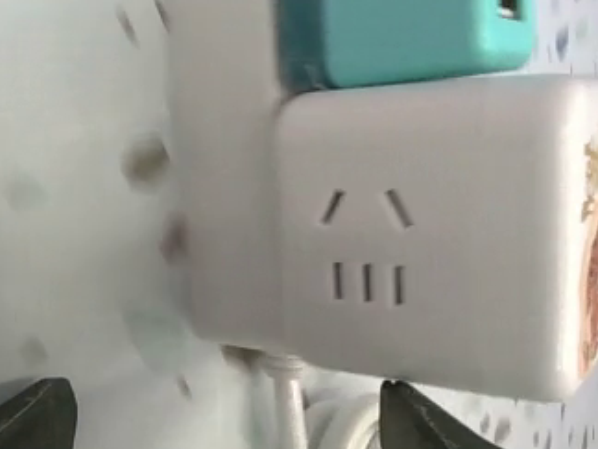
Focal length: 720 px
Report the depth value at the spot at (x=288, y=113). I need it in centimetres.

14.5 cm

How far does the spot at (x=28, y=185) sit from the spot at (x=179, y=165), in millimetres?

39 mm

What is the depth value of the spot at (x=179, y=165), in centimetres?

16.9 cm

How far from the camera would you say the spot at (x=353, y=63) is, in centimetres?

13.8 cm

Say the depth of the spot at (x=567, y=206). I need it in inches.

4.6 in

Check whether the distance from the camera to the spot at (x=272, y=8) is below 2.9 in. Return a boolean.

false

